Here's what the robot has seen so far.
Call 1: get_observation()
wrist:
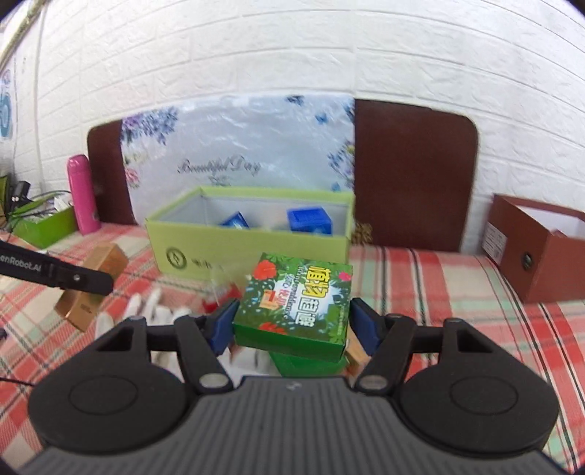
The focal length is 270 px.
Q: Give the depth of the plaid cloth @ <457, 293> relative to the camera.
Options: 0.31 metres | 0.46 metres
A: 0.31 metres
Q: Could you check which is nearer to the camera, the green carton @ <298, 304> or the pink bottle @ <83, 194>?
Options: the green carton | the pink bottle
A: the green carton
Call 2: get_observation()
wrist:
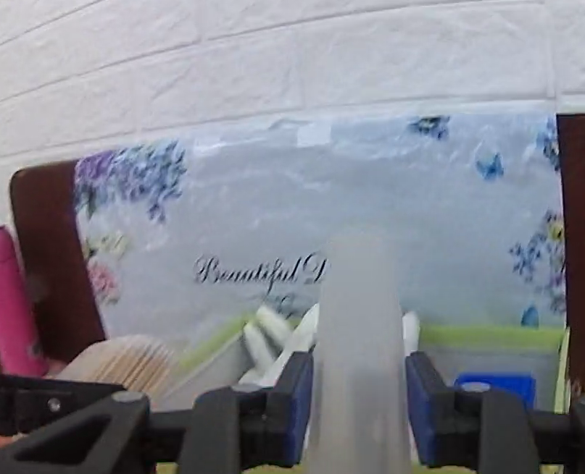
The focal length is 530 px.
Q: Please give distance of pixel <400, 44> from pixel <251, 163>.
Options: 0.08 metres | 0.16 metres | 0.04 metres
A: 0.16 metres
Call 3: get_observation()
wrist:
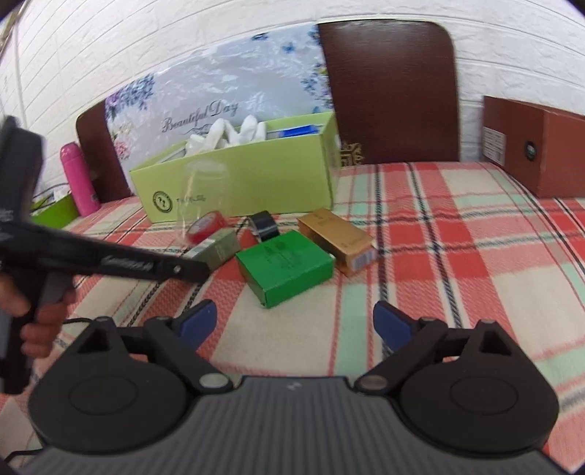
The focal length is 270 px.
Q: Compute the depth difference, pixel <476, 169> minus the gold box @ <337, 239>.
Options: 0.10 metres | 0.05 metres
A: 0.10 metres
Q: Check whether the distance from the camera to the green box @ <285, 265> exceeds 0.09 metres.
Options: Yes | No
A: Yes
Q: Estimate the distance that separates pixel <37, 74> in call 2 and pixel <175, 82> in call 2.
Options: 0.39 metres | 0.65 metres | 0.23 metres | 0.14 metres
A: 0.23 metres
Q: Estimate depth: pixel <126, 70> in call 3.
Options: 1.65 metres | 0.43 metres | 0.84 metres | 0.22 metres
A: 0.43 metres
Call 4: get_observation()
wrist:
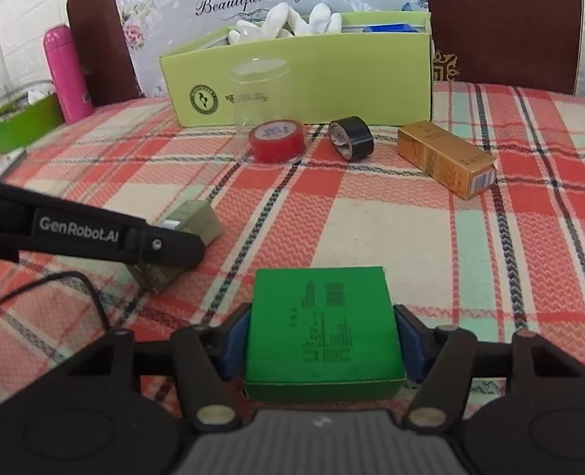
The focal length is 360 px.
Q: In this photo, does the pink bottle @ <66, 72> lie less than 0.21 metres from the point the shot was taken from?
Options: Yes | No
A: No
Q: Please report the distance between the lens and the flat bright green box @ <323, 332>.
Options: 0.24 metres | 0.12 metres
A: 0.12 metres
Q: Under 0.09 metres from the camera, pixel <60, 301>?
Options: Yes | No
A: No
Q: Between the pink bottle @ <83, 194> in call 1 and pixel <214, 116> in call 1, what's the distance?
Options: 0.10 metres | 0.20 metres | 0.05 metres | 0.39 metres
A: 0.39 metres
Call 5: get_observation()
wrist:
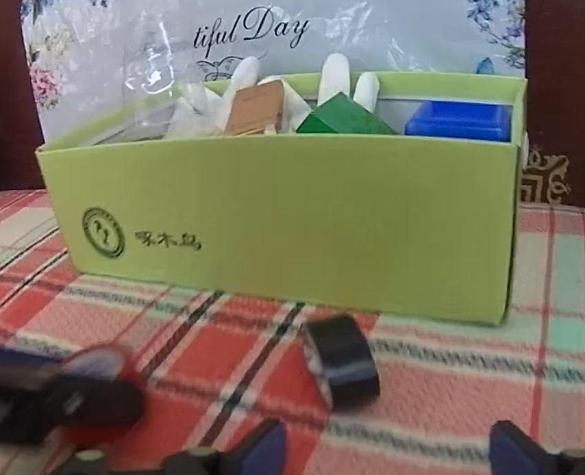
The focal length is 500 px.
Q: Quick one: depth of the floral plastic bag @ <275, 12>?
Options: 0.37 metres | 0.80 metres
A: 0.37 metres
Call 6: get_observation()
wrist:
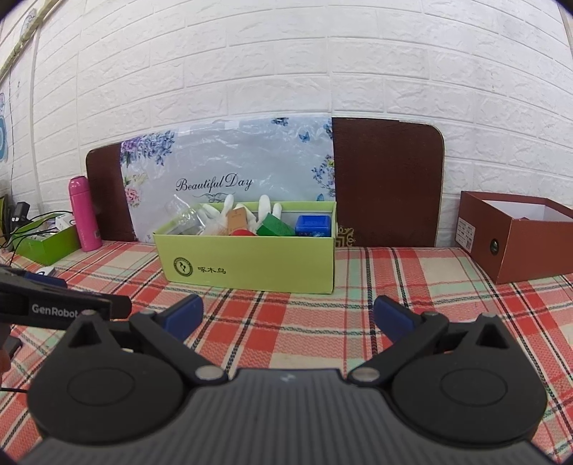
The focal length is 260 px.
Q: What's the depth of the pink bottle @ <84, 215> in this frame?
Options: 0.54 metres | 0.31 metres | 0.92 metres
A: 0.54 metres
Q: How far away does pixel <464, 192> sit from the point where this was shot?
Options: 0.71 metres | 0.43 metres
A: 0.43 metres
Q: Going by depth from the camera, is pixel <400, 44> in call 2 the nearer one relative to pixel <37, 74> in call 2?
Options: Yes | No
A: Yes
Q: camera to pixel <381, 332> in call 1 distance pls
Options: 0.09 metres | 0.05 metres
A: 0.09 metres
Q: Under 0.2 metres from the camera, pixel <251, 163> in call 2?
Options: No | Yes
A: No
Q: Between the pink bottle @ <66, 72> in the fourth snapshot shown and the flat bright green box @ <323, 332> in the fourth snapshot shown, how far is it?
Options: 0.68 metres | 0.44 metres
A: 0.68 metres
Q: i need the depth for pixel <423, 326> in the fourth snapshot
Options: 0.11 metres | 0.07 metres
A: 0.11 metres
